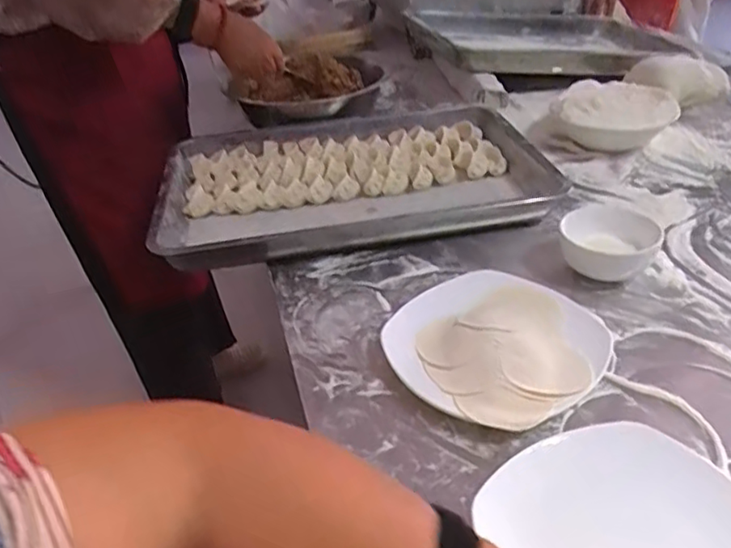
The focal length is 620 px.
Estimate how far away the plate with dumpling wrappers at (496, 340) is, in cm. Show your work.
Edge pixels: (380, 344), (613, 344)
Physical size ~ 21.2 cm
Apparent size = 613 - 380 = 233 px
Distance = focal length * physical size / apparent size = 620 * 21.2 / 233 = 56.4 cm
